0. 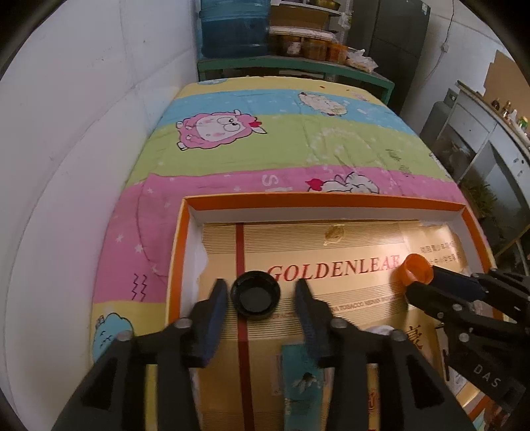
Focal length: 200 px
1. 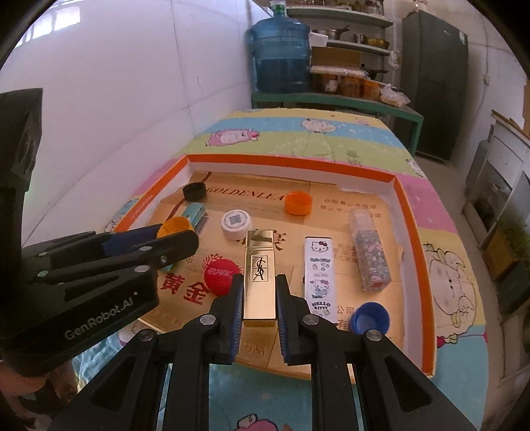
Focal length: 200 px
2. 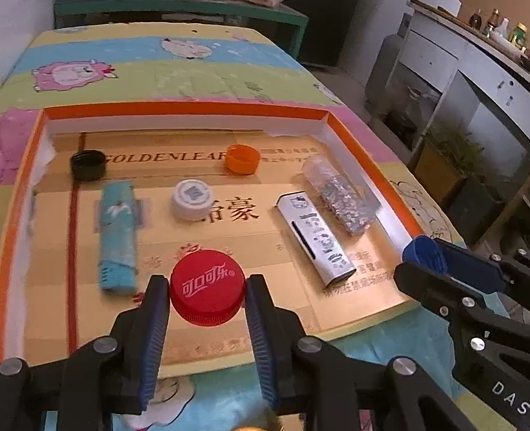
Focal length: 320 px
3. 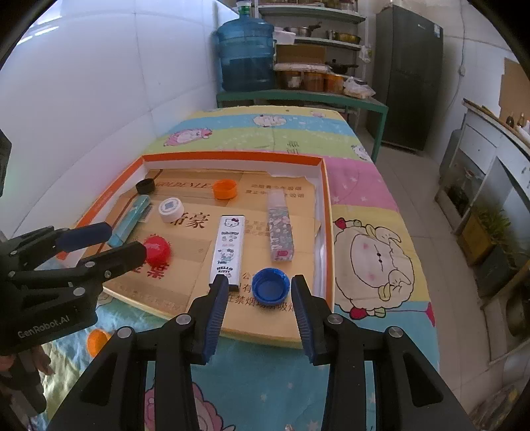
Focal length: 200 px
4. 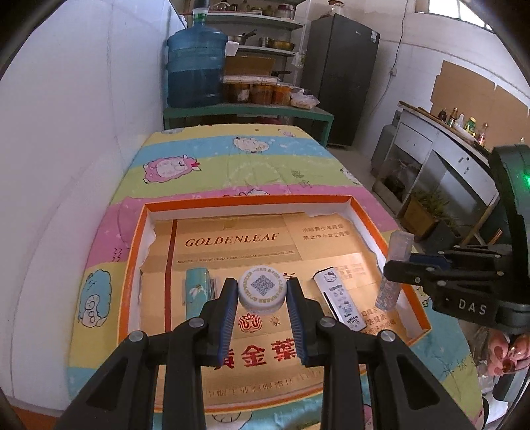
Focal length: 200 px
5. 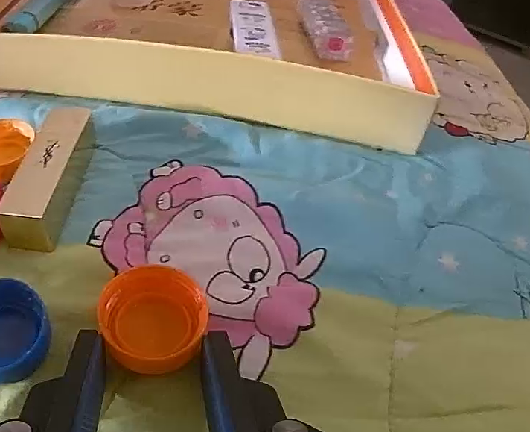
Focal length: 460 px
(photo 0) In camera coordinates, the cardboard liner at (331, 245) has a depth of six inches.
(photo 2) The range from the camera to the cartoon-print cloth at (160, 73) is fifteen inches.
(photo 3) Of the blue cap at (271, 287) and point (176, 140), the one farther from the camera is point (176, 140).
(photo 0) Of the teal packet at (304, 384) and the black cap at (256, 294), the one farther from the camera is the black cap.
